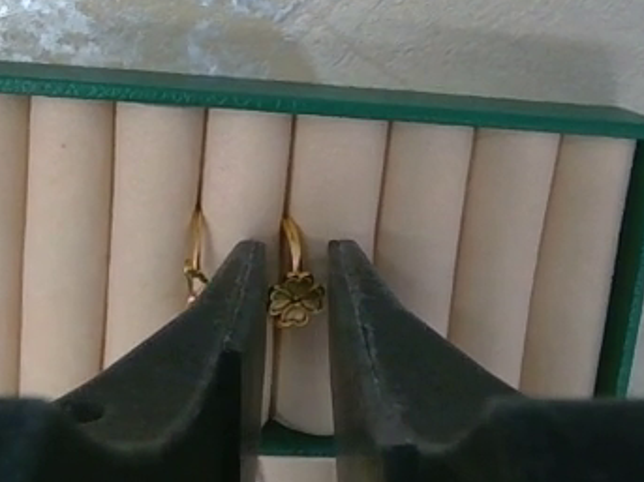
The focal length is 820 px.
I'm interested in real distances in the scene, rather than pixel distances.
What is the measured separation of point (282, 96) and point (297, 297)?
0.037m

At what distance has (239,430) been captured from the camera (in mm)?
86

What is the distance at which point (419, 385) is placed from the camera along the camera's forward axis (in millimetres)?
83

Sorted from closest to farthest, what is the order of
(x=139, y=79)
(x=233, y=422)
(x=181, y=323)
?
1. (x=233, y=422)
2. (x=181, y=323)
3. (x=139, y=79)

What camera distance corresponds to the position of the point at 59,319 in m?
0.150

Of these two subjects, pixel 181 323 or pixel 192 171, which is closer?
pixel 181 323

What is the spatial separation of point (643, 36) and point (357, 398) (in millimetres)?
119

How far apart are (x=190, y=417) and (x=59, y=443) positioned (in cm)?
3.6

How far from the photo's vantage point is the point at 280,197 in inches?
5.79

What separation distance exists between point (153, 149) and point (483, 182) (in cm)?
6.0

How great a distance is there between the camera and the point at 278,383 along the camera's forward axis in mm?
158

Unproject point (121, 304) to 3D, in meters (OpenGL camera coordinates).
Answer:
(-0.037, -0.011, -0.150)

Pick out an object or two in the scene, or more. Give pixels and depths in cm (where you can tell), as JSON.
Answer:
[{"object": "gold clover ring", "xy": [295, 295]}, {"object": "small green tray", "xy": [243, 94], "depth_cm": 13.8}]

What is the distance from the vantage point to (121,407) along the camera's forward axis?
76mm

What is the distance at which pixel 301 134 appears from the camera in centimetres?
14.5

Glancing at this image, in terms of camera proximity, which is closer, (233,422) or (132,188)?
(233,422)

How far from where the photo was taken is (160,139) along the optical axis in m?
0.142

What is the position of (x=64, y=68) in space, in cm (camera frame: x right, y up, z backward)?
(-4.6, 3.1, -14.2)
